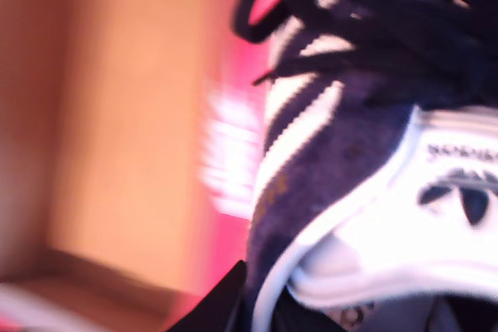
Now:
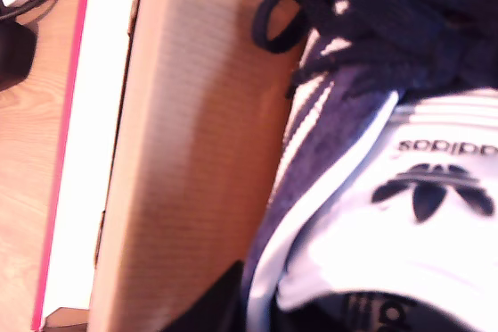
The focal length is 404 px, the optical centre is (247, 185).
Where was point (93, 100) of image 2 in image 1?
out of view
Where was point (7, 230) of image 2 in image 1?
out of view
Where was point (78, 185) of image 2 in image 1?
out of view
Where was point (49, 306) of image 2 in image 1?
out of view
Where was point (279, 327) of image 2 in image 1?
on the gripper
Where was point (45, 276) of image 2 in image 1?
out of view
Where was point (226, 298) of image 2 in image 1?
on the gripper
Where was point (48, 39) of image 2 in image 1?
out of view
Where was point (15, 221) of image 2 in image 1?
out of view
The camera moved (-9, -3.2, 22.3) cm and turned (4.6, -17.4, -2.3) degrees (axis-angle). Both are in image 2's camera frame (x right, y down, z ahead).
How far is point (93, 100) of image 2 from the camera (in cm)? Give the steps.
In image 1: out of view, so can't triangulate
Depth by eye ≈ 30.8 cm
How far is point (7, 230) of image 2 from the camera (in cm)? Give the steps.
In image 1: out of view, so can't triangulate
Depth by eye ≈ 43.7 cm
